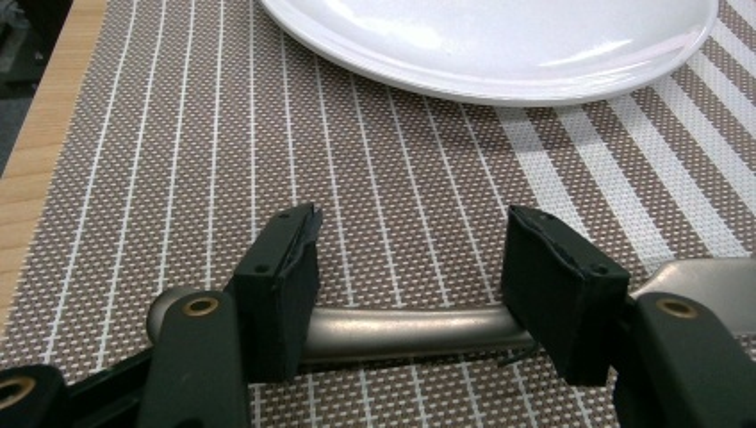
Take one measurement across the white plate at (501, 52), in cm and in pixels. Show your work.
Physical size ≈ 13.0 cm
Edge pixels: (321, 53), (690, 53)
Size in the image = 690 − 321 = 369 px
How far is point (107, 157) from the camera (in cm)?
12.9
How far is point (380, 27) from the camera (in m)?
0.160
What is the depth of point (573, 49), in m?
0.156
